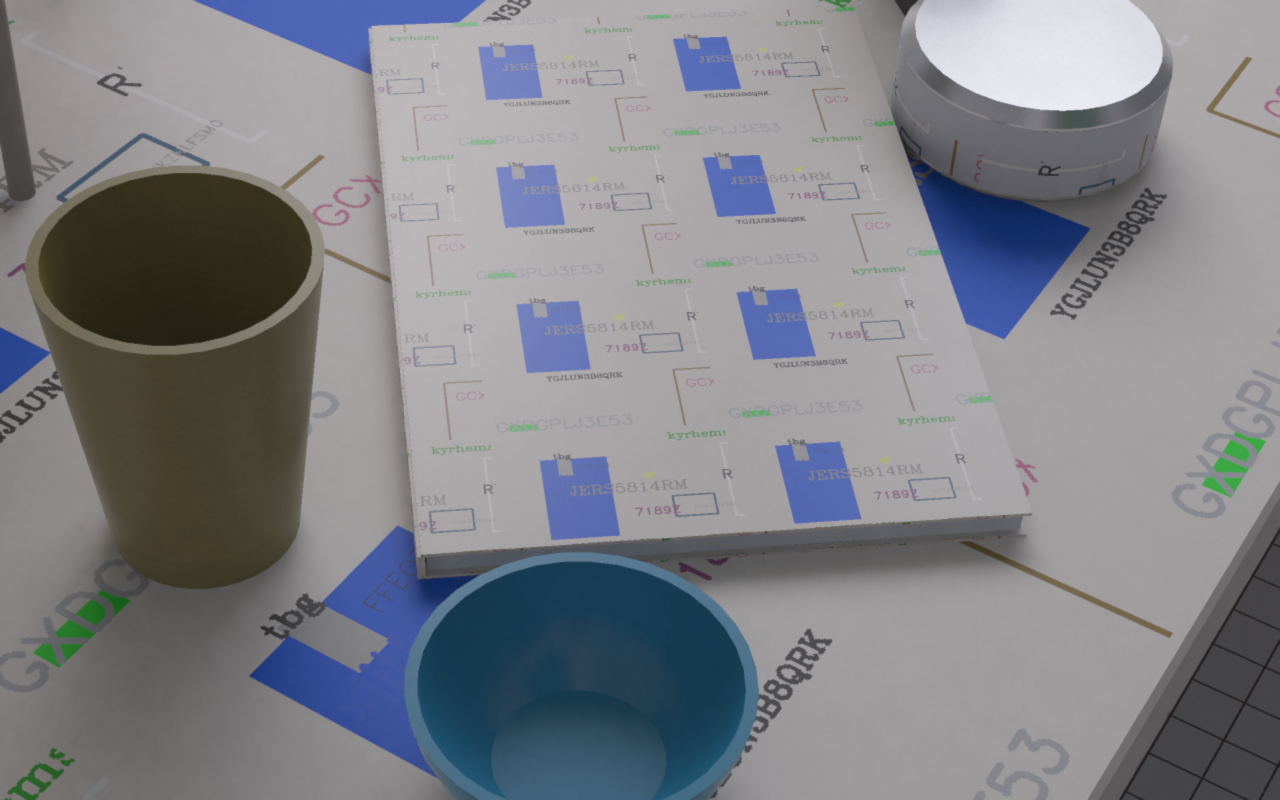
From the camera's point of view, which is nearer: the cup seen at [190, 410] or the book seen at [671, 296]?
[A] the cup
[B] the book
[A]
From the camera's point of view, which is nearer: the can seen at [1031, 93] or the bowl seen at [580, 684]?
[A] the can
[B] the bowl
[B]
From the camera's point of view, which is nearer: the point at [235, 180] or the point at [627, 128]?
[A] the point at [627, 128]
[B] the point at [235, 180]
[B]
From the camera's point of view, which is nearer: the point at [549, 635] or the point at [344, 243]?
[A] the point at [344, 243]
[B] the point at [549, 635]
[B]
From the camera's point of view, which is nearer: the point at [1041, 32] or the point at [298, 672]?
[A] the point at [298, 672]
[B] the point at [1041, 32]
[A]
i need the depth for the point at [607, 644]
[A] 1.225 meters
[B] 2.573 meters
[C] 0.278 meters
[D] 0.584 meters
[D]
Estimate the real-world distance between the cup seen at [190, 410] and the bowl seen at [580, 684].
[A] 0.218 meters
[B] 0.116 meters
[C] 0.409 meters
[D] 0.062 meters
[B]
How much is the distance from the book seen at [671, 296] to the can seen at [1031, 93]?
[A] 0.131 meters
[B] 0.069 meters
[A]
